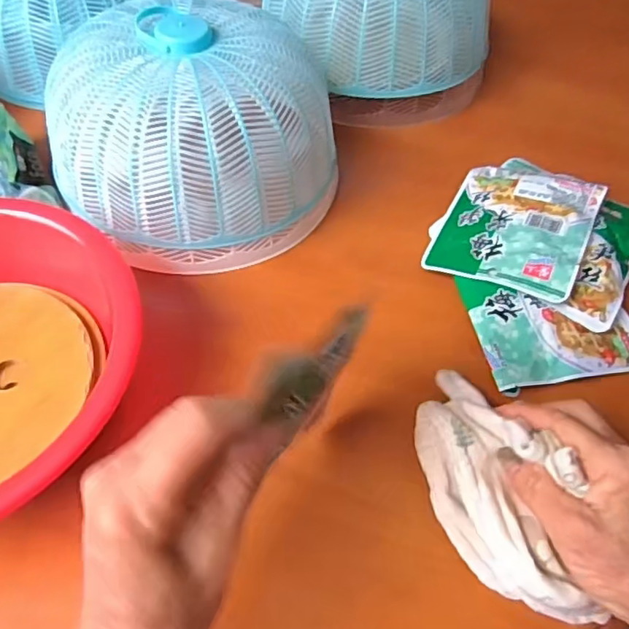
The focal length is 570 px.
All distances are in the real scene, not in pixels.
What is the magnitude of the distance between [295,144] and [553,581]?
1.062ft

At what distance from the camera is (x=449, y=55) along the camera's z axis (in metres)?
0.542

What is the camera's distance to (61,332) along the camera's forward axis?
0.383 metres

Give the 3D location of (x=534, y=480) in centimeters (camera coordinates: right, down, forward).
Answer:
(11.7, 8.8, 30.3)

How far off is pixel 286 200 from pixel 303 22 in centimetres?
20.0

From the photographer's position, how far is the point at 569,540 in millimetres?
282

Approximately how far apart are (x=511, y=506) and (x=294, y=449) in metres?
0.132

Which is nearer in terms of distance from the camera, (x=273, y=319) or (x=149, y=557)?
(x=149, y=557)

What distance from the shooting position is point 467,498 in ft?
1.024

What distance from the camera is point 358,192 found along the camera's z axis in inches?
20.22

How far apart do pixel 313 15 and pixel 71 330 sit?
355 mm

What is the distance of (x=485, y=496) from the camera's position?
0.310m

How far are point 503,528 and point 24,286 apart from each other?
0.341m

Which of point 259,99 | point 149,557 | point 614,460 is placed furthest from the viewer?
point 259,99

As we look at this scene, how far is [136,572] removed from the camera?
202 millimetres

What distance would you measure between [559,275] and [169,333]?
11.31 inches

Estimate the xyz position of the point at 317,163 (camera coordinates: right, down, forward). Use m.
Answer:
(0.003, -0.123, 0.463)

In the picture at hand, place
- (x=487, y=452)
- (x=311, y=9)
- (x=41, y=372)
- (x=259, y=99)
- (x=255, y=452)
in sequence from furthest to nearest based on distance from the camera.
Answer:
(x=311, y=9)
(x=259, y=99)
(x=41, y=372)
(x=487, y=452)
(x=255, y=452)

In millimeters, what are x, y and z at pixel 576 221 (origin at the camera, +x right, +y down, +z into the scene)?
(208, -74, 454)

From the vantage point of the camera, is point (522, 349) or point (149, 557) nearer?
point (149, 557)

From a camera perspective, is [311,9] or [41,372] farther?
[311,9]

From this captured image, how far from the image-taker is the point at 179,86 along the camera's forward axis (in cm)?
39.3

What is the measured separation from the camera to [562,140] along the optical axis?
0.572 meters
